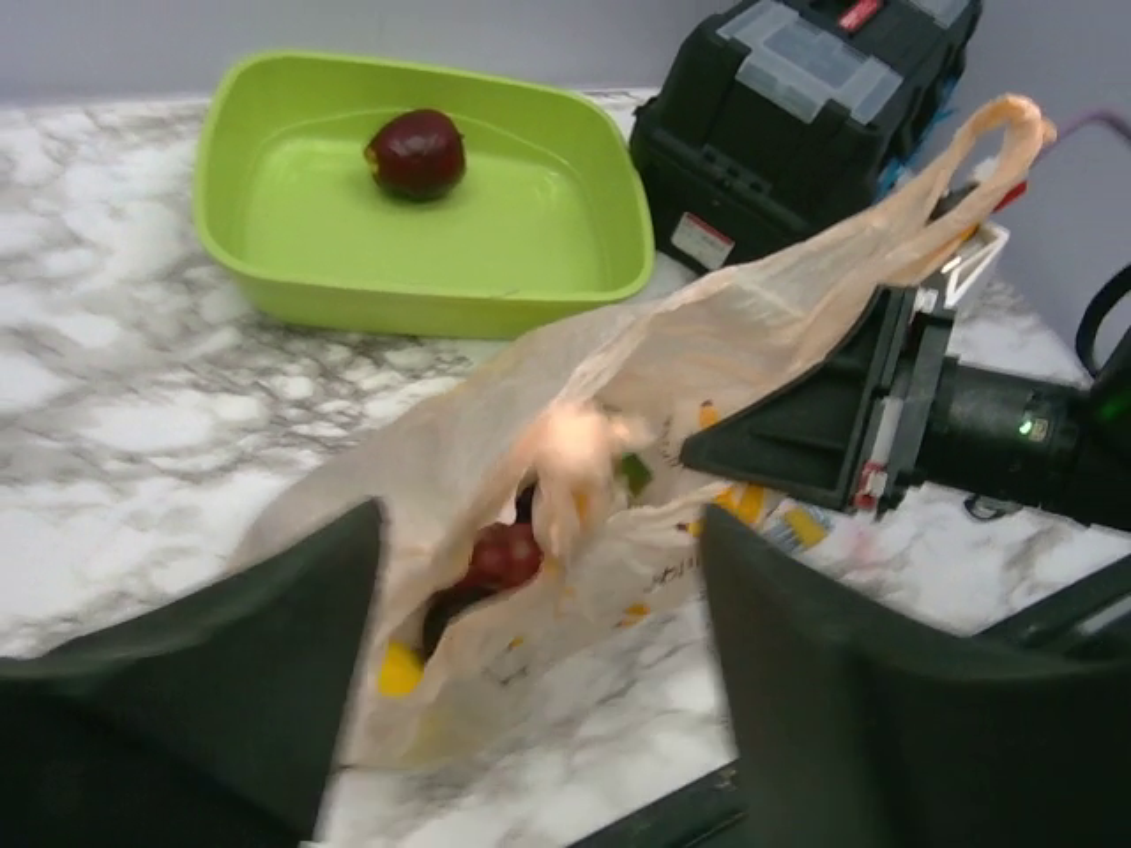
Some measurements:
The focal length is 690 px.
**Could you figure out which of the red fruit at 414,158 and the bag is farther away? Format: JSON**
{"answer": "red fruit"}

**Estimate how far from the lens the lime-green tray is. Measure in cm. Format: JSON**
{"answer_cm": 66.6}

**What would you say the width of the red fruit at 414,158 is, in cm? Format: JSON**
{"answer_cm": 8.4}

